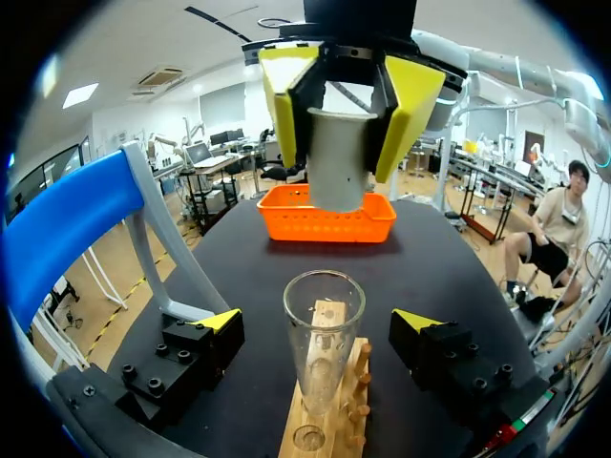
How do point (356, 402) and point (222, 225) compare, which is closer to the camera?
point (356, 402)
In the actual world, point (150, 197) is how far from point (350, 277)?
322mm
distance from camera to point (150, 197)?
150mm
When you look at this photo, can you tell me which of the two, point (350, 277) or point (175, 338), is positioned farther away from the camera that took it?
point (350, 277)
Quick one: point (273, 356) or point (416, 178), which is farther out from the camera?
point (416, 178)
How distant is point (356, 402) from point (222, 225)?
529mm
